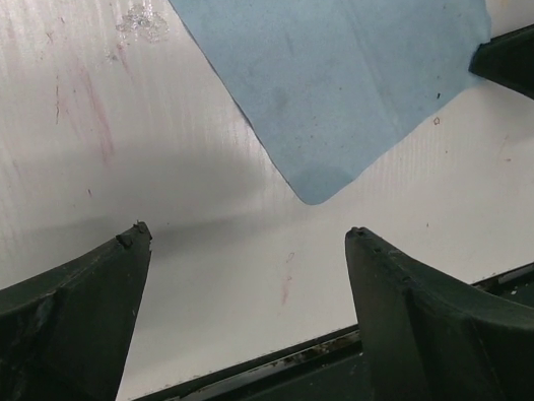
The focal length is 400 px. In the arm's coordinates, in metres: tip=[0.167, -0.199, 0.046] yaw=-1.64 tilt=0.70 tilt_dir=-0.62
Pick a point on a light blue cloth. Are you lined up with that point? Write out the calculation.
Light blue cloth: pixel (339, 40)
Spot straight below the gripper: (221, 208)
Error right in the image: about 0.057 m
Error up in the image: about 0.072 m
Image right, in the arm's axes = (cos(yaw), sin(yaw)) = (cos(-1.64), sin(-1.64)) = (-0.069, -0.998)
Image up, in the arm's axes = (-sin(yaw), cos(yaw)) = (0.998, -0.069)
Move = error right * image right + error up * image up = 0.057 * (-0.069, -0.998) + 0.072 * (0.998, -0.069) = (0.068, -0.062) m
Goal = tip + move = (0.167, -0.199) + (0.068, -0.062) = (0.235, -0.261) m
Length of the move = sqrt(0.068^2 + (-0.062)^2) = 0.092 m
Lined up (within 0.02 m)? 0.092 >= 0.02, so no
